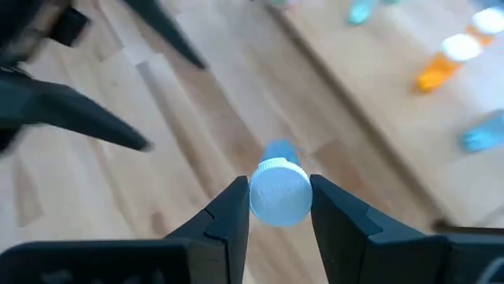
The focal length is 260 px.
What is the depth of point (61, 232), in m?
0.303
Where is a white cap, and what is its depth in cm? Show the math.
Pixel: (279, 193)
Edges: (281, 158), (281, 226)
Span in pixels = 226 - 158 = 68 px
True span ≈ 2.7 cm
Distance from the camera = focal length · true span / span in pixels = 260 · 2.7 / 68 = 10.3 cm
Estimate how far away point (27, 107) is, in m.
0.117
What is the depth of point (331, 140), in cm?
31.6
